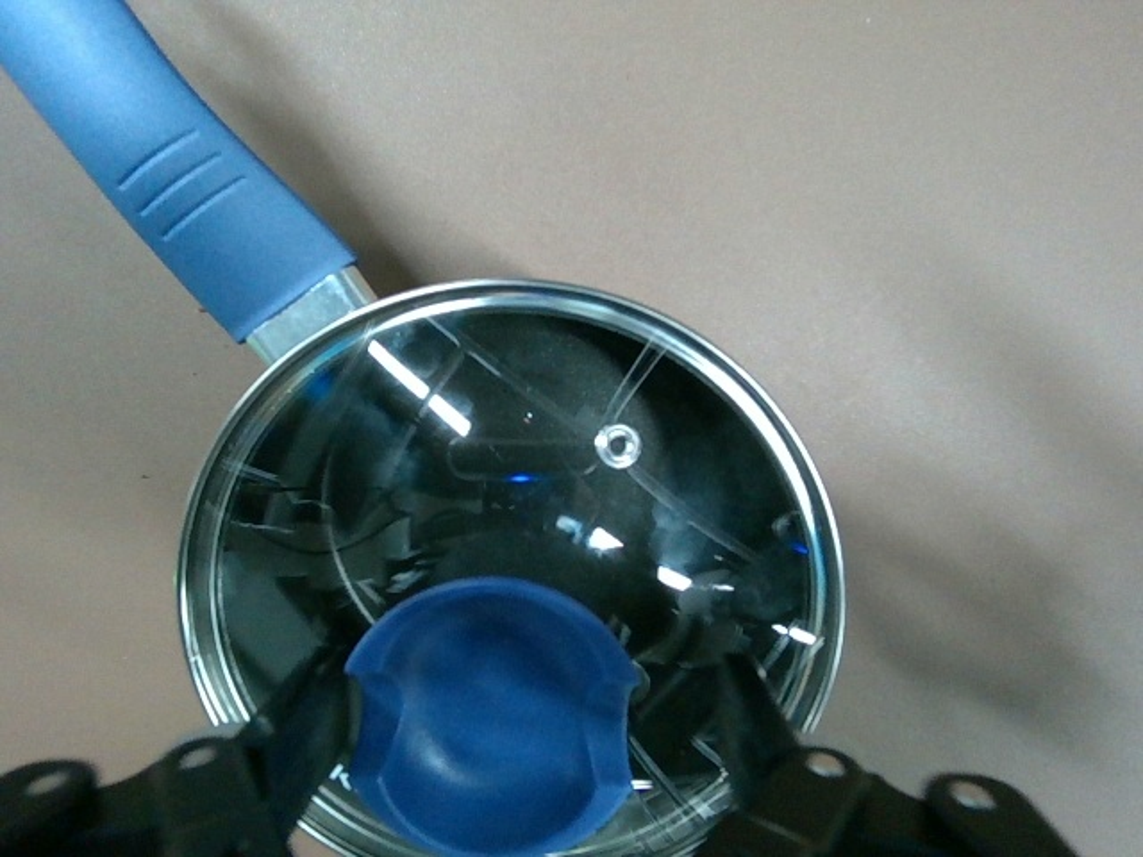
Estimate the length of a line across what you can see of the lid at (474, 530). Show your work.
Actual span: about 16.4 cm
Opposite edges: (222, 437), (835, 663)
Span in pixels = sqrt((835 - 222)^2 + (663 - 437)^2) = 653 px
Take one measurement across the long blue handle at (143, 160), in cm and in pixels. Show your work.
Actual span: about 3.0 cm
Opposite edges: (105, 196), (204, 105)
Span in pixels = sqrt((204 - 105)^2 + (196 - 105)^2) = 134 px
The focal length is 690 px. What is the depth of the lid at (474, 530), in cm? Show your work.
Depth = focal length * actual span / span in pixels = 690 * 16.4 / 653 = 17.3 cm
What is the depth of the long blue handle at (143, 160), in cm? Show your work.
Depth = focal length * actual span / span in pixels = 690 * 3.0 / 134 = 15.4 cm
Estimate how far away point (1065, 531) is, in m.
0.267
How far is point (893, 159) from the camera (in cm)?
24.0
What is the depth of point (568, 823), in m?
0.135
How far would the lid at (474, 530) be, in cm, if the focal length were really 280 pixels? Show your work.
Depth = focal length * actual span / span in pixels = 280 * 16.4 / 653 = 7.0 cm
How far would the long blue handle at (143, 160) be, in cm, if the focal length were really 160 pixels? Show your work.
Depth = focal length * actual span / span in pixels = 160 * 3.0 / 134 = 3.6 cm
